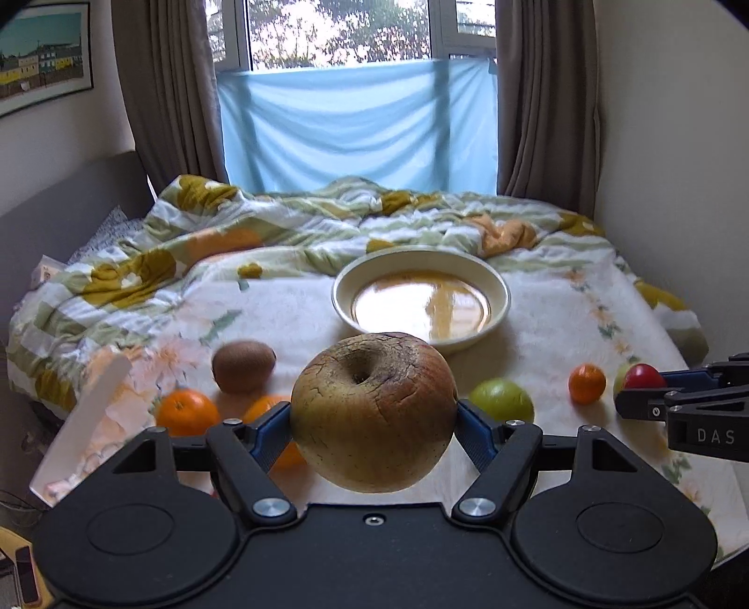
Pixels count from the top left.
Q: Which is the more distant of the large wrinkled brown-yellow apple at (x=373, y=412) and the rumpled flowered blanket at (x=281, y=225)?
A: rumpled flowered blanket
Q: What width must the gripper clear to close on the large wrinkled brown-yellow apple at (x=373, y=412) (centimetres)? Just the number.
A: 6.2
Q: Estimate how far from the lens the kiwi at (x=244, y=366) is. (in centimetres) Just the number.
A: 30.1
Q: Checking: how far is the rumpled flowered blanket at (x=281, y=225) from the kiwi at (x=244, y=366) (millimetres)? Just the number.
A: 775
